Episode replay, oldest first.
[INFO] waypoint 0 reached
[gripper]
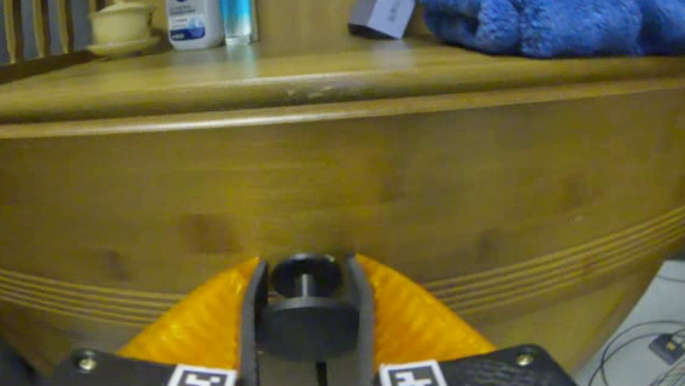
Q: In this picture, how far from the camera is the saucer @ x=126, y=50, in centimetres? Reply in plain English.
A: It's roughly 36.7 cm from the lens.
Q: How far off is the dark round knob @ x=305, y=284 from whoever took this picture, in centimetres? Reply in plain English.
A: Its depth is about 14.1 cm.
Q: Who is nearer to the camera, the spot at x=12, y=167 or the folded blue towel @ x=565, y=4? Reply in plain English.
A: That would be the spot at x=12, y=167.
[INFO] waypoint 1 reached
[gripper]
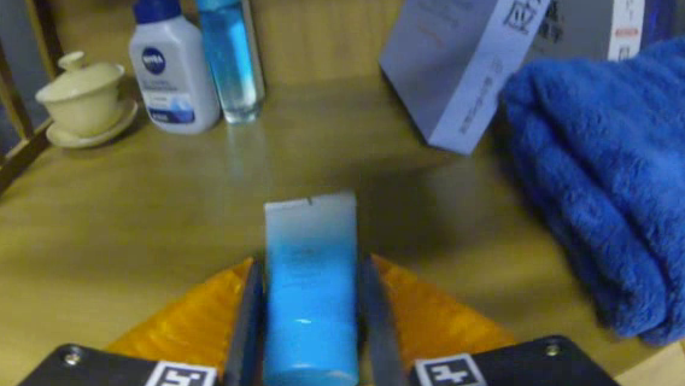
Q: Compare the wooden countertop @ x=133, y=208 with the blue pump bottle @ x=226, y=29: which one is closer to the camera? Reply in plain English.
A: Looks like the wooden countertop.
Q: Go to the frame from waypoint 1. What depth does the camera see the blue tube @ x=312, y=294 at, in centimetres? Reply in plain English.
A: About 13.3 cm from the camera.
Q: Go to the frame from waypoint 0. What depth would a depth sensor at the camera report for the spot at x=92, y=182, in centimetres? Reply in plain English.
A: About 13.1 cm from the camera.
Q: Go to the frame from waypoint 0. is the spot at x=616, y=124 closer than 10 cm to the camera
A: no
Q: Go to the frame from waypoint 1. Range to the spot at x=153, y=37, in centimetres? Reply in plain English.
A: Around 23.0 cm.
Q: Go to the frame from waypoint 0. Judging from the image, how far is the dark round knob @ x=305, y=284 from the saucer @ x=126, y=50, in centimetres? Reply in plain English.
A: Best guess: 38.7 cm.
